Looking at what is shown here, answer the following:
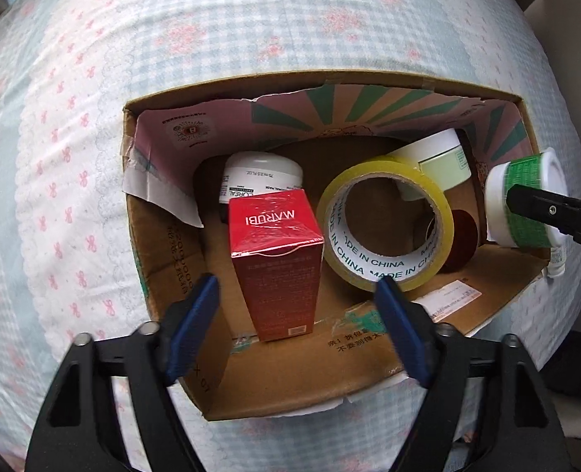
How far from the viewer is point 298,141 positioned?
7.77 inches

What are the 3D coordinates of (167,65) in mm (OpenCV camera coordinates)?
(-118, -157, 181)

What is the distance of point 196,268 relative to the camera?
0.169 meters

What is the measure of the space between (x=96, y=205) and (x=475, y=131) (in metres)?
0.390

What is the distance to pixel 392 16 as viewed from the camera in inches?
8.17

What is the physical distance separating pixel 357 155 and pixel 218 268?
0.150m

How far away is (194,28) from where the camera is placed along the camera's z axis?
180mm

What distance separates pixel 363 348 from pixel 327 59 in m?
0.248

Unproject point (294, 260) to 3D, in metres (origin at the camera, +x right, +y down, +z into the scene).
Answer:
(0.002, 0.011, 0.116)

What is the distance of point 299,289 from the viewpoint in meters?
0.135

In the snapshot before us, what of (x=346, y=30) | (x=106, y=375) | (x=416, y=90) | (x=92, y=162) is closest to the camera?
(x=106, y=375)

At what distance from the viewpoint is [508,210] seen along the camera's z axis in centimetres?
12.6

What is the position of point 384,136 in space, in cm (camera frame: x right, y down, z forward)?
(8.4, -8.8, 20.7)

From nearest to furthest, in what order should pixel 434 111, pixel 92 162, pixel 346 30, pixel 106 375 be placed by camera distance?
1. pixel 106 375
2. pixel 434 111
3. pixel 92 162
4. pixel 346 30

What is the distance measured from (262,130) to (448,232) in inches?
5.42

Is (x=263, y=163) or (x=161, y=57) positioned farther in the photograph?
(x=161, y=57)

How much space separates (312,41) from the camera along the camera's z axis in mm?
199

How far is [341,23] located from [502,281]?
302 millimetres

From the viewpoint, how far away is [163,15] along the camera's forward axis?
17.2cm

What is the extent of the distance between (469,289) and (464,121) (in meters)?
0.164

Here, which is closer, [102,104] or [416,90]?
[416,90]

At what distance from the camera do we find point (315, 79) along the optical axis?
0.112 metres

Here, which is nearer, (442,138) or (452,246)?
(442,138)
